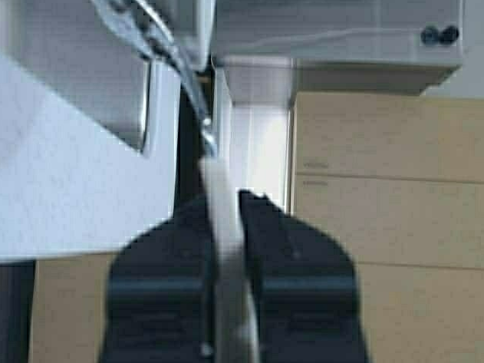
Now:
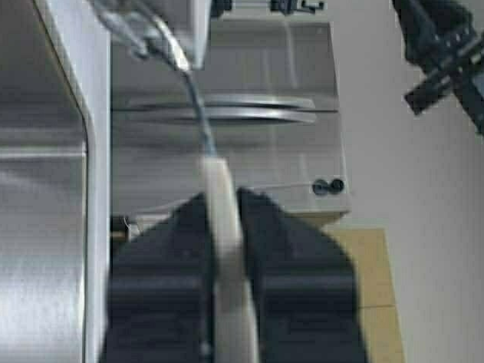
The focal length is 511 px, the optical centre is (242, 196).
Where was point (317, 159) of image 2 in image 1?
[431, 3]
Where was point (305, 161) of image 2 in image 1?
[416, 5]
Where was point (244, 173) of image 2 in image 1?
[343, 15]
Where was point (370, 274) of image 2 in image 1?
[474, 147]
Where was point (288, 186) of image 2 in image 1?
[392, 33]
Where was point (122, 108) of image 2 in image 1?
out of view
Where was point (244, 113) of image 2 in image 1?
out of view
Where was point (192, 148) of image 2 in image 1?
out of view
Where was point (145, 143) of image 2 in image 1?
out of view
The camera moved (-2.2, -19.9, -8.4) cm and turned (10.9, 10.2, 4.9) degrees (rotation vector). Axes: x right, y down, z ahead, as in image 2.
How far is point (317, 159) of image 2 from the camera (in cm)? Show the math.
In image 1: (431, 3)
Lens distortion: small
Without the rotation = (431, 3) rotated by (-10.9, -10.2, -4.9) degrees = (315, 104)
Parallax in y = 104 - 159 = -55 px
Pixels from centre = 104 - 196 = -92 px
Depth = (focal length * move down - pixels from centre * move ahead) / parallax = (511 * (-19.9) - (-92) * (-8.4)) / (-55) = (-10168.9 - 772.8) / (-55) = -10941.7 / (-55) = 198.9 cm
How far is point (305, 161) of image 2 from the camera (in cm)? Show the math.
In image 1: (416, 5)
Lens distortion: small
Without the rotation = (416, 5) rotated by (-10.9, -10.2, -4.9) degrees = (302, 106)
Parallax in y = 106 - 161 = -55 px
Pixels from centre = 106 - 196 = -90 px
Depth = (focal length * move down - pixels from centre * move ahead) / parallax = (511 * (-19.9) - (-90) * (-8.4)) / (-55) = (-10168.9 - 756) / (-55) = -10924.9 / (-55) = 198.6 cm
